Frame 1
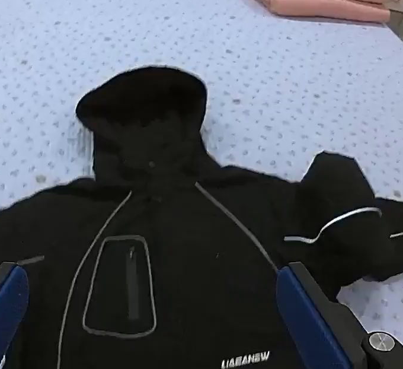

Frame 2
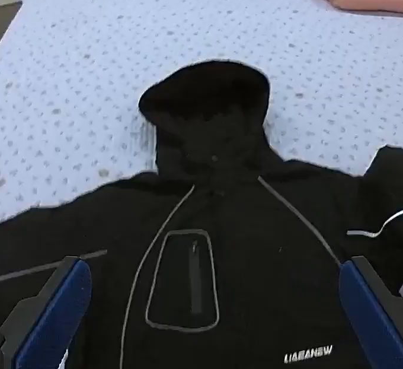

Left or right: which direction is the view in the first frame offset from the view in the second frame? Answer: Right
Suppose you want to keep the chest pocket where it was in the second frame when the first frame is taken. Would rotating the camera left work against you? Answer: No
